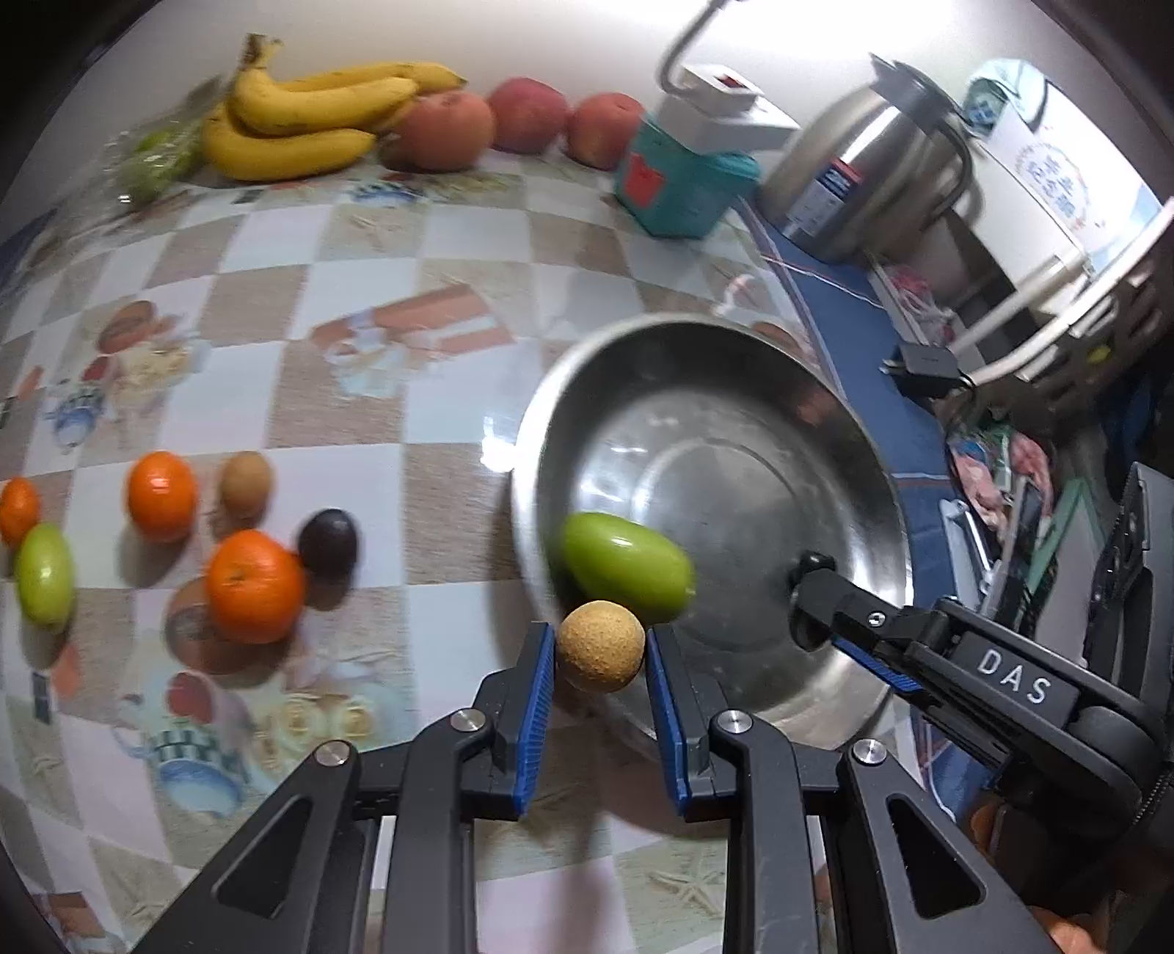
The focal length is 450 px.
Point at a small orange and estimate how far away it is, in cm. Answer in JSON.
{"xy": [254, 577], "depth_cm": 11.7}
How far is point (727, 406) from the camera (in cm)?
25.1
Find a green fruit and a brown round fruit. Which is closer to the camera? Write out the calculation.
Green fruit: at (621, 561), depth ≈ 16.3 cm
Brown round fruit: at (246, 478), depth ≈ 13.4 cm
Compare the depths: 13.4 < 16.3
Answer: brown round fruit
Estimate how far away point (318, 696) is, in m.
0.137
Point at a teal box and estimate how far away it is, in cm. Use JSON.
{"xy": [674, 190], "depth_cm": 25.4}
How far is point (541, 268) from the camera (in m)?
0.240
